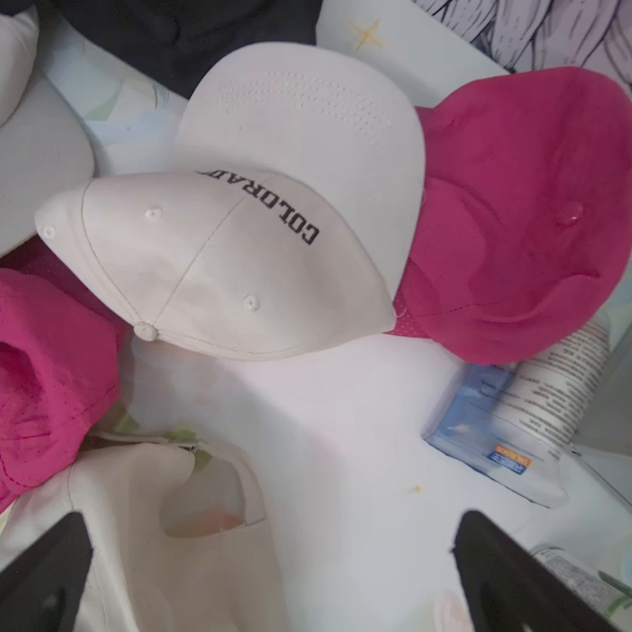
Looking through the wrist camera, the vertical separation between the gripper's forward line and the hot pink cap at (525, 232) is 0.8 inches up.
Along the gripper's pointing direction, the hot pink cap at (525, 232) lies ahead of the fingertips by 6.8 inches.
Compared with the fingertips, the hot pink cap at (525, 232) sits off to the side by 6.2 inches right.
